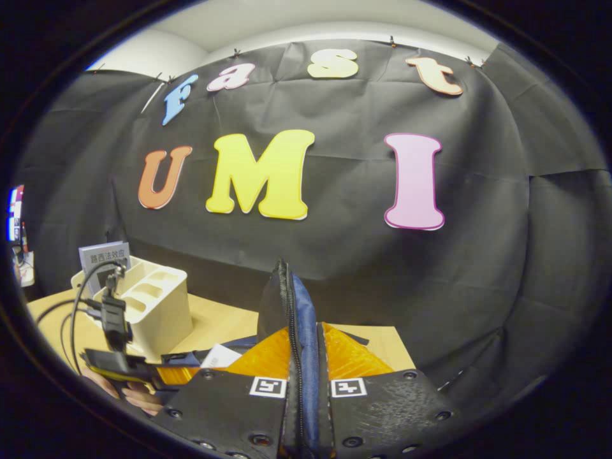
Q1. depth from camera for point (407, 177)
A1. 49.0 centimeters.

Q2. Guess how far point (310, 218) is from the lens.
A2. 57.5 centimeters.

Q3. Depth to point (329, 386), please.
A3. 5.8 centimeters.

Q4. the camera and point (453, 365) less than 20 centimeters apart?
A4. Nope.

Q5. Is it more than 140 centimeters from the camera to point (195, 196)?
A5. Nope.

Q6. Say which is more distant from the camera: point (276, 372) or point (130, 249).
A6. Point (130, 249).

